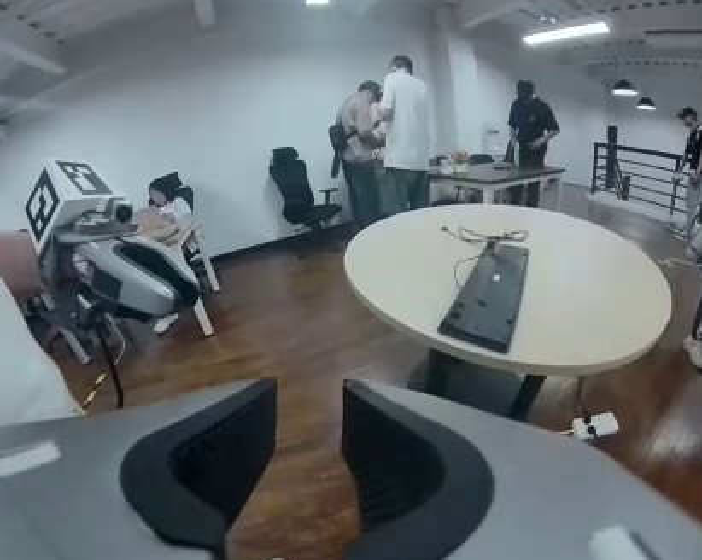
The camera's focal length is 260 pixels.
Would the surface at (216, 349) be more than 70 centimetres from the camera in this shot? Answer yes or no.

Yes.

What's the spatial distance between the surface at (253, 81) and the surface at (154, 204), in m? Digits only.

1.543

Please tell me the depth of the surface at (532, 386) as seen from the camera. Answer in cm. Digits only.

86.0

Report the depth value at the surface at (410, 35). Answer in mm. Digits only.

2518

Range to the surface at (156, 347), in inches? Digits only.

52.7

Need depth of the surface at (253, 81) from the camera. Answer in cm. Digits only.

199.9

